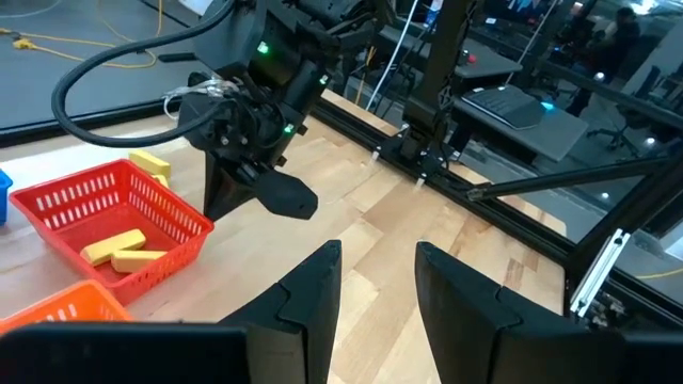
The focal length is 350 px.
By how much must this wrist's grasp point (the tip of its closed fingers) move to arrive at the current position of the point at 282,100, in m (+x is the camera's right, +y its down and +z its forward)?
(-0.067, -0.106, 0.206)

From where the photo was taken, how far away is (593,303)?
0.612 m

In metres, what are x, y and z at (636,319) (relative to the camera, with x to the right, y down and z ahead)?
(0.502, 0.213, 0.588)

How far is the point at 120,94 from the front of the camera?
7.530 ft

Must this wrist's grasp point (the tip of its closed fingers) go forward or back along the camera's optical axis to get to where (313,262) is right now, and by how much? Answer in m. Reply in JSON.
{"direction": "back", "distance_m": 0.023}

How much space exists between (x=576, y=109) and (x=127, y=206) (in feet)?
12.693

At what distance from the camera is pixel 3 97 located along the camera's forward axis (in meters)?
1.936

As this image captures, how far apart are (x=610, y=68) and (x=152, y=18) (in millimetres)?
4470

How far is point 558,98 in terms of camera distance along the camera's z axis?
3.294 metres

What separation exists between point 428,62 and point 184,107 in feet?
1.396

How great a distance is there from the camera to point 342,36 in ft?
0.992

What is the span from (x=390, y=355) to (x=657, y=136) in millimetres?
3923

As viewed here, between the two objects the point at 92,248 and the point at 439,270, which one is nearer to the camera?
the point at 439,270

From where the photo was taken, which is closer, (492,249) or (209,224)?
(209,224)

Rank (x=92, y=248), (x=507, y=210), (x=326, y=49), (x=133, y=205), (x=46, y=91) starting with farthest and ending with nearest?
(x=46, y=91), (x=507, y=210), (x=133, y=205), (x=92, y=248), (x=326, y=49)

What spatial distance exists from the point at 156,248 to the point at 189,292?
7.0 cm

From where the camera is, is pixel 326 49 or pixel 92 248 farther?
pixel 92 248

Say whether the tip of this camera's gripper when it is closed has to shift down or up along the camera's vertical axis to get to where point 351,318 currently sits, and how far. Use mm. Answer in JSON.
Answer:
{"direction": "down", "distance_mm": 124}

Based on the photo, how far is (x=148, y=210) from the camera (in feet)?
1.343

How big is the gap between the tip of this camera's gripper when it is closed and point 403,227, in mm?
472

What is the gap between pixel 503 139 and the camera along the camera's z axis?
976 mm

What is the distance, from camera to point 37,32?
8.560ft

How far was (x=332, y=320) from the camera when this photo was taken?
0.278 feet

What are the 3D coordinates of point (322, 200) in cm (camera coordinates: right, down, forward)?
(-3.6, 0.7, 56.1)

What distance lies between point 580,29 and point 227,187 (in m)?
3.762

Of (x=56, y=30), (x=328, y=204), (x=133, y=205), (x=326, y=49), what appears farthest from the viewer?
(x=56, y=30)

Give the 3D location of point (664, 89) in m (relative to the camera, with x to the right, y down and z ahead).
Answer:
(2.760, -0.922, 2.956)
